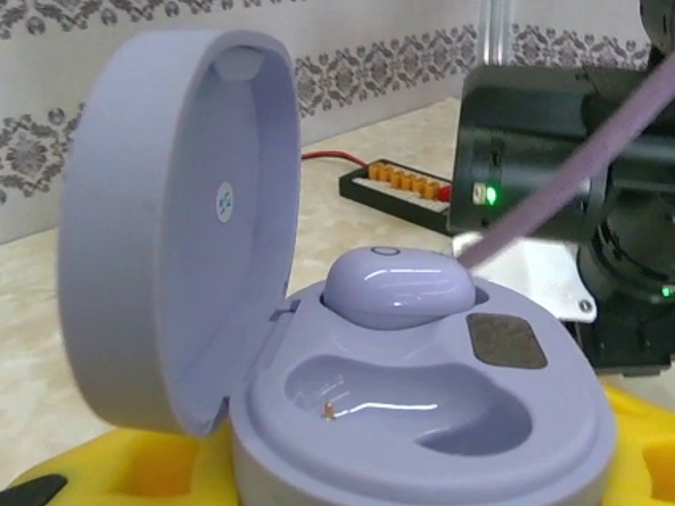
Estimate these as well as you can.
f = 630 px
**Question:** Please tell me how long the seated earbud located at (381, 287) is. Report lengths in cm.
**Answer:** about 2 cm

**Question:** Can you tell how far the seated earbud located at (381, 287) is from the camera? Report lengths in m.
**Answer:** about 0.08 m

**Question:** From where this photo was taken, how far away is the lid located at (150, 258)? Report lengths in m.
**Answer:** about 0.05 m

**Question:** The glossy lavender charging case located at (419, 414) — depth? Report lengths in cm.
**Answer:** about 7 cm

